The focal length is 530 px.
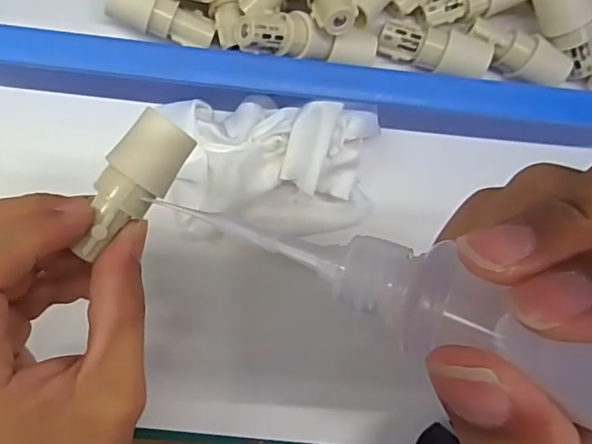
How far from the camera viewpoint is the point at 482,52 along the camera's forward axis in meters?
0.284

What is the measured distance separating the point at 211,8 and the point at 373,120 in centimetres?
9.7

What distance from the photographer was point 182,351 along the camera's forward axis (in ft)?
0.859

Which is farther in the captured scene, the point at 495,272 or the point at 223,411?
the point at 223,411

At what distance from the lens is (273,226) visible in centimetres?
27.6

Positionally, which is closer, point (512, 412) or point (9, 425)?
point (512, 412)

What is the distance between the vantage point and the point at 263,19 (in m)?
0.241

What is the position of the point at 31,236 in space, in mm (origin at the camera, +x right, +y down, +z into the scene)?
(-76, 4, 141)

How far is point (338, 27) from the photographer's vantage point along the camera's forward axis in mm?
253

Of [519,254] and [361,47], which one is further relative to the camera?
[361,47]

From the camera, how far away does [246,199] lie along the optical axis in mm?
252

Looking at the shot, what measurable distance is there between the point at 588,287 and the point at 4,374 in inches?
5.57

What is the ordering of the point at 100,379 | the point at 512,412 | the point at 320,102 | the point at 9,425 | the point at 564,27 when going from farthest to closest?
1. the point at 564,27
2. the point at 320,102
3. the point at 100,379
4. the point at 9,425
5. the point at 512,412

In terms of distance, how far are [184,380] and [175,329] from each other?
26mm

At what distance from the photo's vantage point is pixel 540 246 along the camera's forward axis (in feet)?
0.392

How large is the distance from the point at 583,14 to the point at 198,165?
0.203 meters

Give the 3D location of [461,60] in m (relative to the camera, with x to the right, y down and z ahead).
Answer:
(0.080, -0.081, 0.285)

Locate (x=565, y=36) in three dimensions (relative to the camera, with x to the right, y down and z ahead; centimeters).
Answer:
(13.3, -9.5, 29.8)

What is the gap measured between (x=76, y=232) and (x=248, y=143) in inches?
4.66

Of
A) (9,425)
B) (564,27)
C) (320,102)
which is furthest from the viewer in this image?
(564,27)

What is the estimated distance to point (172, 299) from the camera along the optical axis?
0.849ft

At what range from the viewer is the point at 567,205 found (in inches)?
4.83

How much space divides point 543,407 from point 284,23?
19.3 cm
